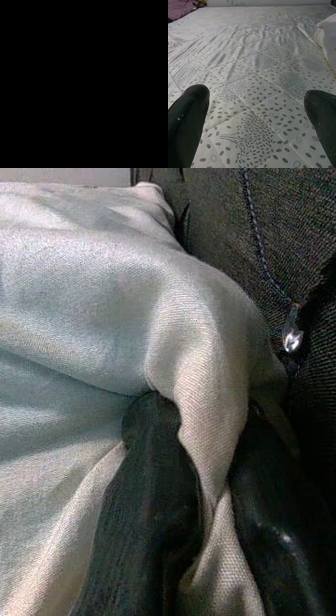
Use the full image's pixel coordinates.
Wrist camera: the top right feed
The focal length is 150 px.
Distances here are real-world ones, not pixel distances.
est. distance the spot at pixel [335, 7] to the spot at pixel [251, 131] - 48.1 inches.
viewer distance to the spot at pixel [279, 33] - 28.1 inches.
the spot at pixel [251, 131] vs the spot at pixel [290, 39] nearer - The spot at pixel [251, 131].
